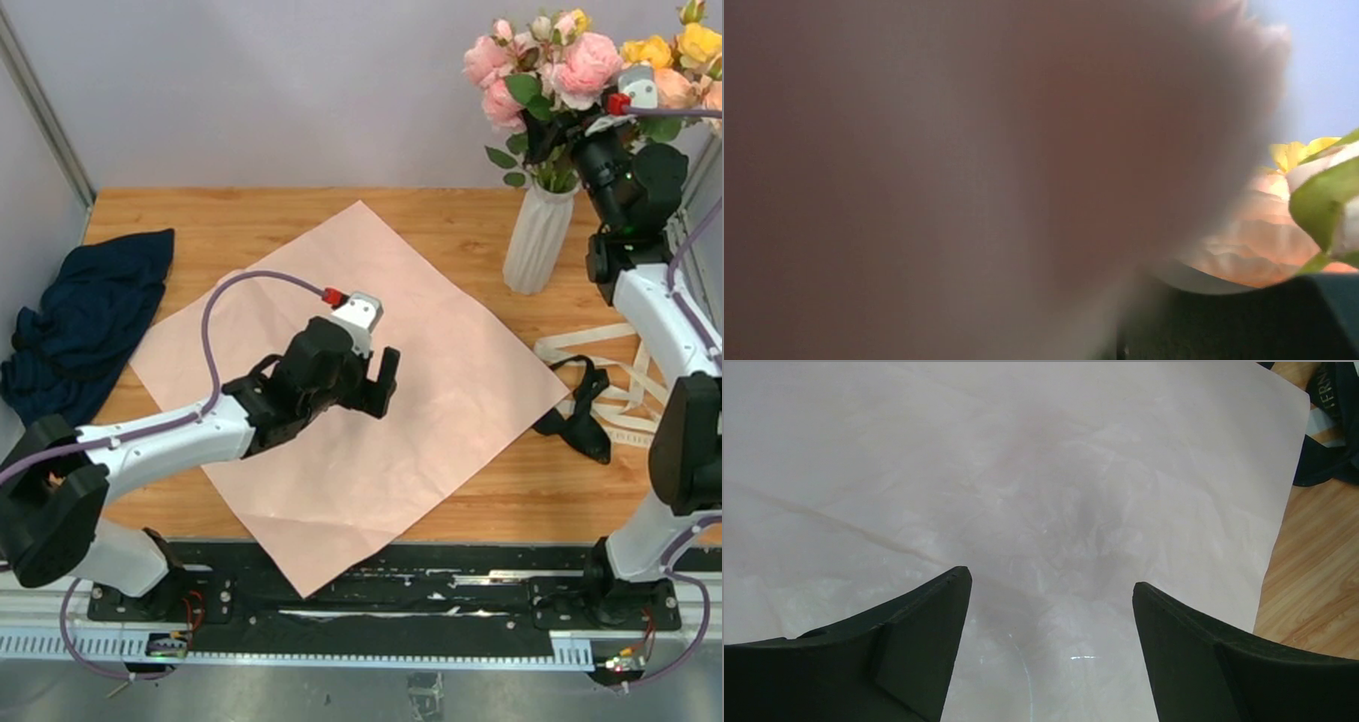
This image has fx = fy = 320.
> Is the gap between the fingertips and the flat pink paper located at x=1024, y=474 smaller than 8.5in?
yes
